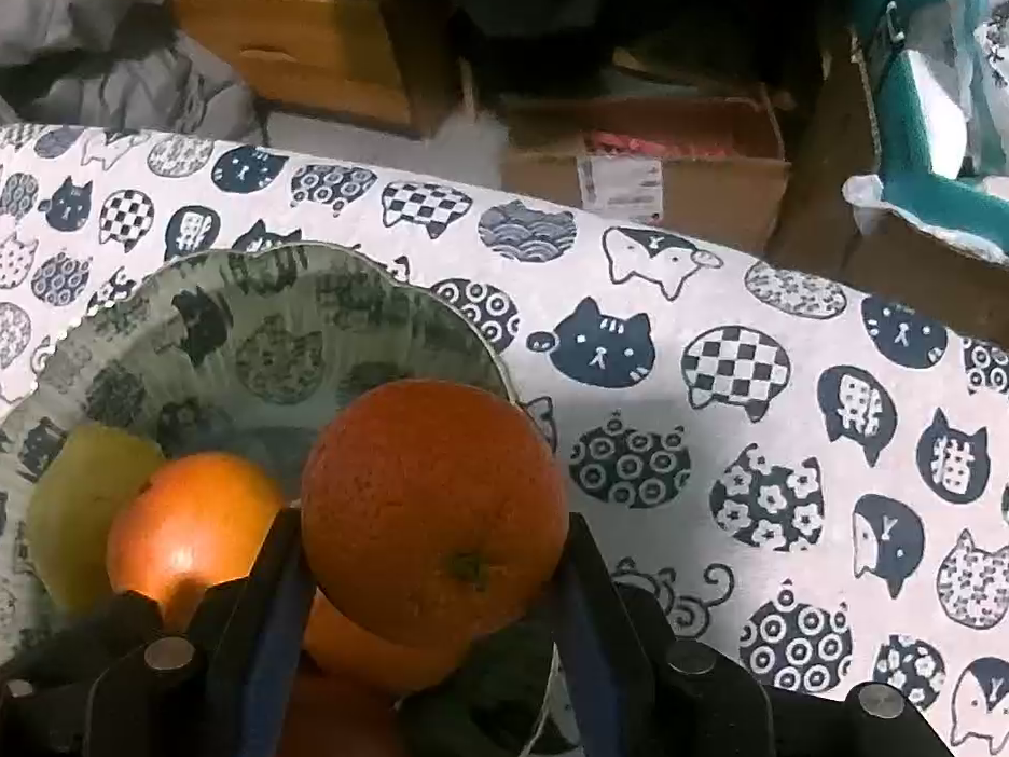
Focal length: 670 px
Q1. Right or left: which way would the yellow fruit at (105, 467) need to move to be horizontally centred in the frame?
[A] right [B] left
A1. A

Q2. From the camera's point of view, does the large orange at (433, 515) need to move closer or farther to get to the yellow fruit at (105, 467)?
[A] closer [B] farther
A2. B

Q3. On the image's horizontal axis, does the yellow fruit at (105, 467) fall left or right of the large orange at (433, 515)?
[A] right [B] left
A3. B

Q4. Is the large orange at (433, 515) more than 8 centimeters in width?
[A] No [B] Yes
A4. A

